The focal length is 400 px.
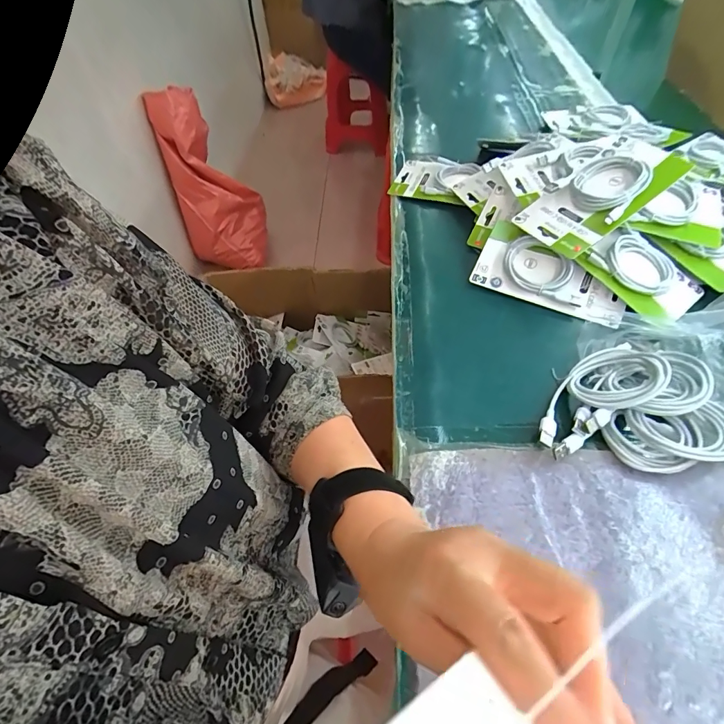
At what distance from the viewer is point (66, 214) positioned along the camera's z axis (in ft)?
0.60

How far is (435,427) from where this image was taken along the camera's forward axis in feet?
1.32

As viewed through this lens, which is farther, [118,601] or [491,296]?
[491,296]

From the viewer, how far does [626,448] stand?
1.201 ft

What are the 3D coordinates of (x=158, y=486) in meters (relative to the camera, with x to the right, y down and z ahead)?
(-0.104, 0.064, 0.207)

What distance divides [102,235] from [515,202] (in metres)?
0.50

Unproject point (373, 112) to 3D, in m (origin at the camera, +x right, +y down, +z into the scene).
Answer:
(0.060, -1.291, 2.085)

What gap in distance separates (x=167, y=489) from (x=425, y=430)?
0.825 ft

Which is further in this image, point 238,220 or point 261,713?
point 238,220

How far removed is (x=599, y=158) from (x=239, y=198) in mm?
1386

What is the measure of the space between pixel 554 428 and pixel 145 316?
348 mm

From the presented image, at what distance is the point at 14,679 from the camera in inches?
6.45

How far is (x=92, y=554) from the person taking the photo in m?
0.18

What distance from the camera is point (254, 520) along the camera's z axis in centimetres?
28.2

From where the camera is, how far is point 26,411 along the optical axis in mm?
168

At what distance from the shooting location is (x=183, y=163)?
4.699 ft

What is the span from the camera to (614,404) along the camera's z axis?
0.37 metres

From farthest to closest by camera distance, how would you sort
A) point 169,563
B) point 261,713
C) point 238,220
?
point 238,220, point 261,713, point 169,563

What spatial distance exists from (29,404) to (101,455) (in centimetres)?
3.7

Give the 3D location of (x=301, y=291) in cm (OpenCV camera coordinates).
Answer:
(-15.6, -18.1, 104.4)

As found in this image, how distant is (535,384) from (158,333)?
1.195 ft

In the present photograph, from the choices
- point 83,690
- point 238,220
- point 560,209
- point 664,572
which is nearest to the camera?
point 83,690

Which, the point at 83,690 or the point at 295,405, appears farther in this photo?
the point at 295,405
